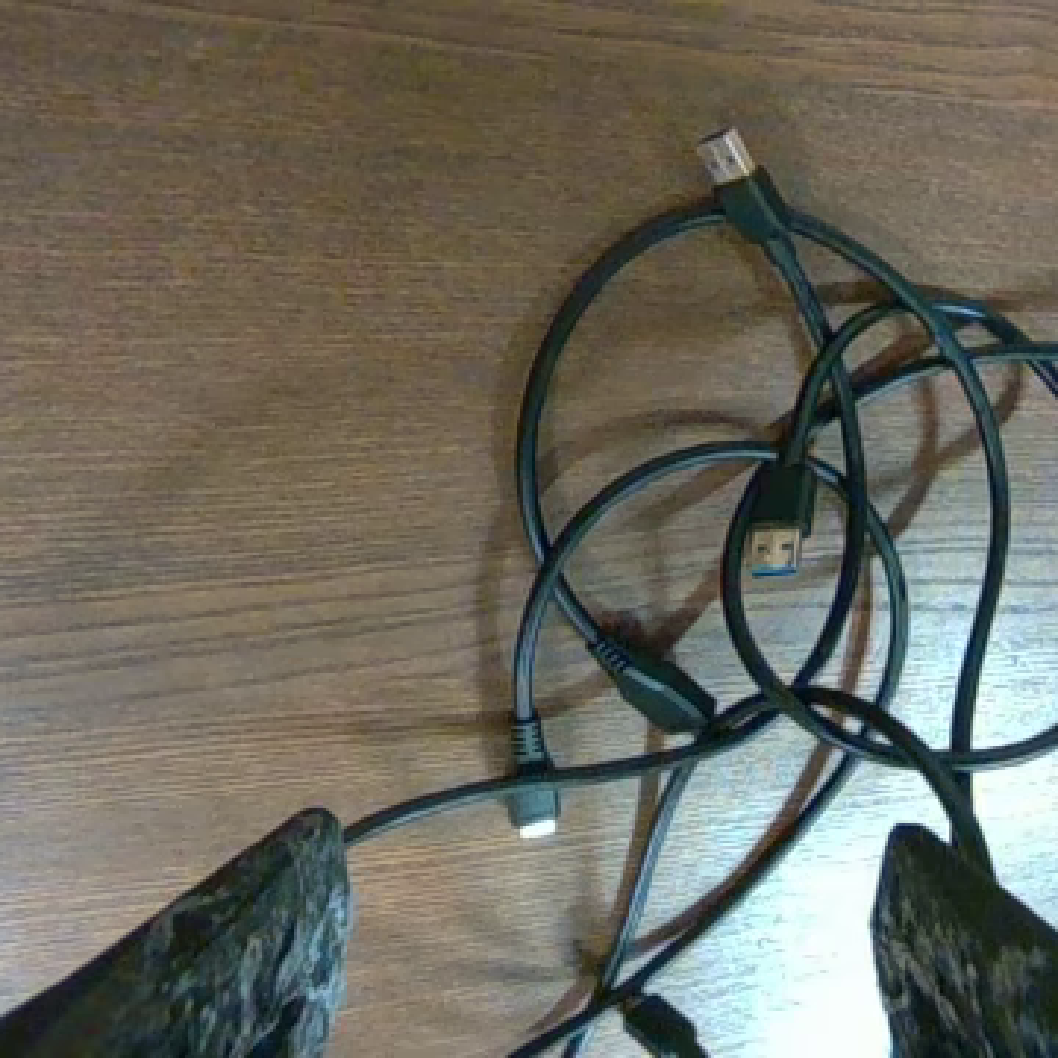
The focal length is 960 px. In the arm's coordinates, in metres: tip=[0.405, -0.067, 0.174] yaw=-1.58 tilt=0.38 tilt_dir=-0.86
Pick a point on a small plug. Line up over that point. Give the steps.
Small plug: pixel (659, 689)
Going straight down, the gripper lands at: (437, 518)
Gap right in the picture ~ 0.065 m
Gap up in the picture ~ -0.054 m
Picture right, in the arm's axes = (cos(yaw), sin(yaw)) = (cos(-1.58), sin(-1.58)) = (-0.009, -1.000)
Picture up, in the arm's axes = (-sin(yaw), cos(yaw)) = (1.000, -0.009)
Move = gap right * picture right + gap up * picture up = 0.065 * (-0.009, -1.000) + (-0.054) * (1.000, -0.009) = (-0.055, -0.065) m
New position = tip + move = (0.405, -0.067) + (-0.055, -0.065) = (0.350, -0.132) m
Distance to move = sqrt((-0.055)**2 + (-0.065)**2) = 0.085 m
Lined up before the move (within 0.02 m)? 0.085 >= 0.02, so no
